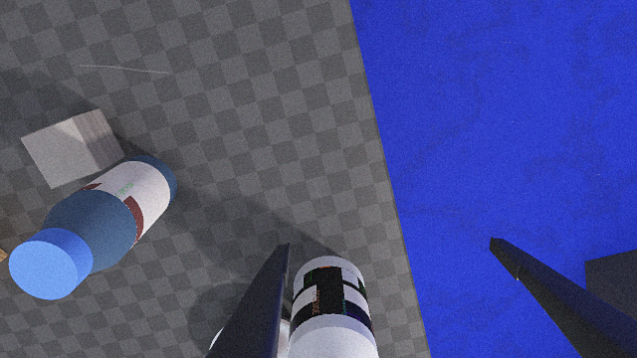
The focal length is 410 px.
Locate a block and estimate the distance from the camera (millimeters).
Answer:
(74, 148), 245 millimeters

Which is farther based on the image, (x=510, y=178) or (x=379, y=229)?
(x=510, y=178)

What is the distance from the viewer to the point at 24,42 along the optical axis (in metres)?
0.259

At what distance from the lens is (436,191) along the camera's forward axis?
4.188ft

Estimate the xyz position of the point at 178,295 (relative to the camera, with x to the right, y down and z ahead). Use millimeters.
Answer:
(-111, 93, 320)

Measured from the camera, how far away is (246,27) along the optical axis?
257mm

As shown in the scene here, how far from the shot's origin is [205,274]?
31.4 cm

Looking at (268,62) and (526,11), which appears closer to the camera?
(268,62)

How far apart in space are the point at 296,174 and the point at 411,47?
0.965 meters

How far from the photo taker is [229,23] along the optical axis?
25.6cm

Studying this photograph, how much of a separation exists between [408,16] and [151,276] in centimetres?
102.4

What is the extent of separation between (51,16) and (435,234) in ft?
4.056

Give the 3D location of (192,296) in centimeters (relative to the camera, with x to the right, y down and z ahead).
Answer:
(-10.0, 9.3, 32.1)

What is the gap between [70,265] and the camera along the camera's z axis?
17.9 centimetres

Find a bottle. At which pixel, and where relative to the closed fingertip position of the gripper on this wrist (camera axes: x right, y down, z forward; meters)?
[94,227], offset (-0.134, 0.001, 0.062)

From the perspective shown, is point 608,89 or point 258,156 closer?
point 258,156

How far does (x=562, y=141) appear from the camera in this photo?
1.227m

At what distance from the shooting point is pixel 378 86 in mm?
1171

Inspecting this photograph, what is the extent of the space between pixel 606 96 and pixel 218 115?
130.2cm
